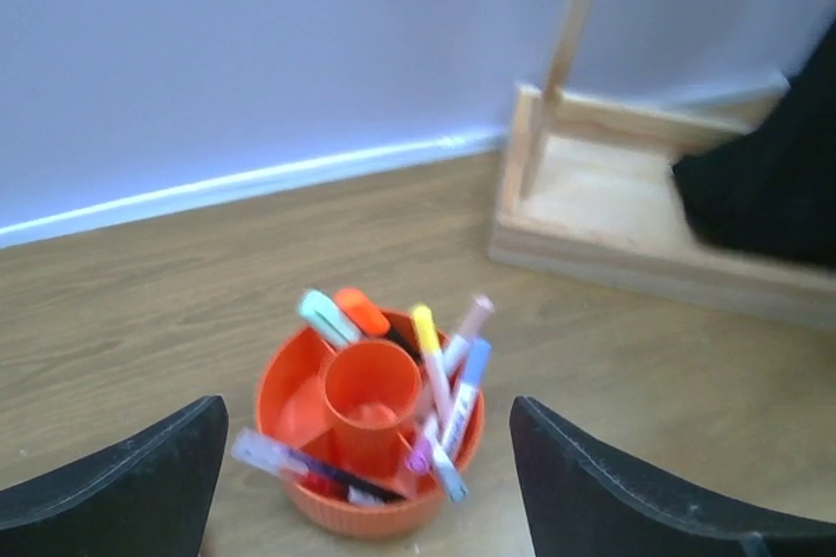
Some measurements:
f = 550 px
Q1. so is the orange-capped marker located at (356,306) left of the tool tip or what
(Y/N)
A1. Y

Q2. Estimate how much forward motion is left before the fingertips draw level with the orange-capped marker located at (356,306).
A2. 17.6 cm from the fingertips.

